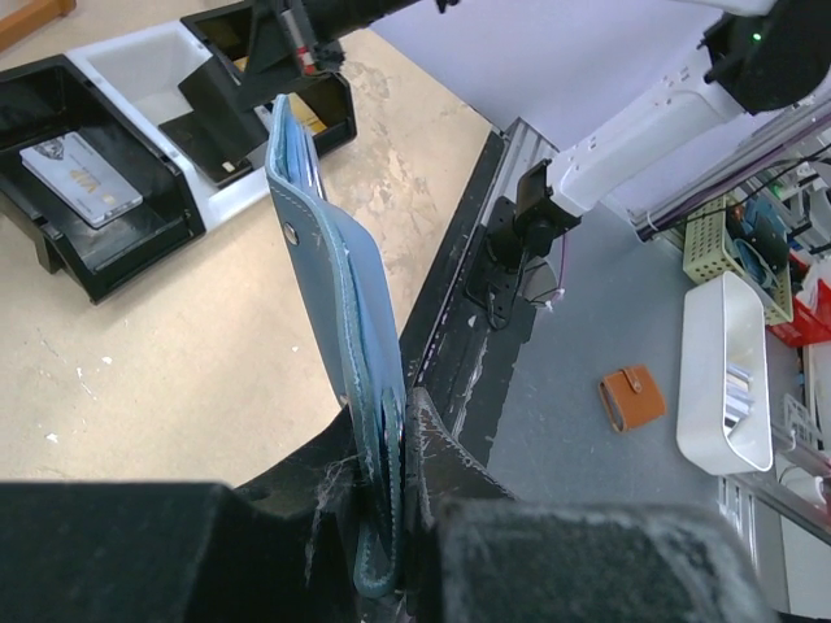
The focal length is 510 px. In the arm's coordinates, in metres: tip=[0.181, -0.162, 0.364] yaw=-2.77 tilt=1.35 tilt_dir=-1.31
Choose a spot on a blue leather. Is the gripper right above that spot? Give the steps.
Blue leather: at (335, 258)
Going straight down, the gripper lands at: (224, 519)
Gap right in the picture: about -0.032 m (measured in the arm's xy plane; from this camera angle, the point appears right of the landing spot)
Gap up in the picture: about 0.016 m
Picture right, in the arm's axes = (cos(yaw), sin(yaw)) = (cos(-2.77), sin(-2.77)) = (-0.932, -0.363)
Picture up, in the arm's axes = (-sin(yaw), cos(yaw)) = (0.363, -0.932)
Move = gap right * picture right + gap up * picture up = -0.032 * (-0.932, -0.363) + 0.016 * (0.363, -0.932) = (0.036, -0.003) m
Goal = tip + move = (0.181, -0.162) + (0.036, -0.003) = (0.217, -0.165) m
Distance to move = sqrt(0.036^2 + (-0.003)^2) = 0.036 m
Lined up (within 0.02 m)? 0.036 >= 0.02, so no
